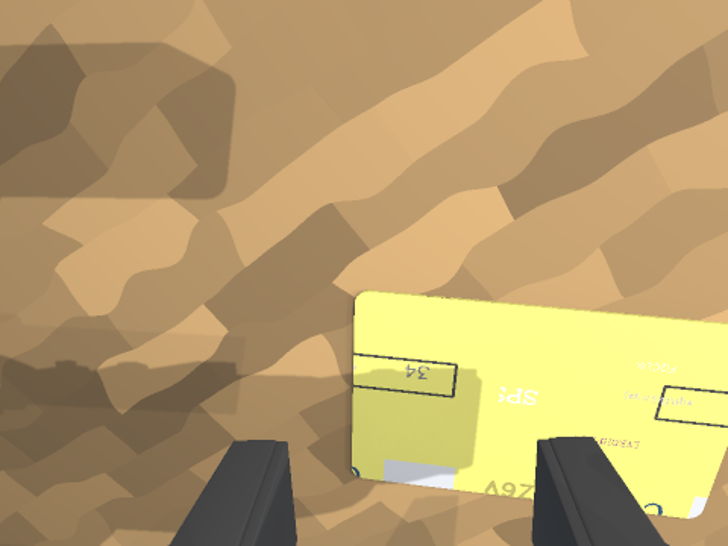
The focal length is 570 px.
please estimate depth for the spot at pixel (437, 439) It's roughly 13.9 centimeters from the lens.
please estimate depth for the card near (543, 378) It's roughly 12.7 centimeters from the lens.
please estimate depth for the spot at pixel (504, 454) It's roughly 13.7 centimeters from the lens.
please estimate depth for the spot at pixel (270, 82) It's roughly 11.0 centimeters from the lens.
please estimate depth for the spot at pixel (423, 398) It's roughly 13.4 centimeters from the lens.
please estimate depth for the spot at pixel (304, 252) It's roughly 12.4 centimeters from the lens.
